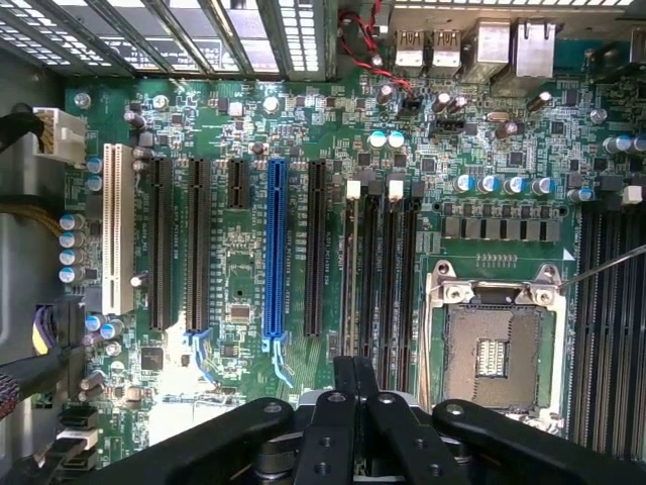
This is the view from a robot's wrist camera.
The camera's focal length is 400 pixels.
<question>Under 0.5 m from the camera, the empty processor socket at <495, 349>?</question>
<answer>yes</answer>
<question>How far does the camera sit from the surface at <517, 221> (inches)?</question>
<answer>8.0</answer>
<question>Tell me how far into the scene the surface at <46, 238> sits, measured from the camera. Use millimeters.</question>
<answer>206</answer>
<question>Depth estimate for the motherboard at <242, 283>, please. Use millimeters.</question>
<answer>212</answer>
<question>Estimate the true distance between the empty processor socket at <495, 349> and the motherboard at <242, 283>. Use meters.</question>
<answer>0.138</answer>
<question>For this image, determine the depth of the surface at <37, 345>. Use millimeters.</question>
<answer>179</answer>
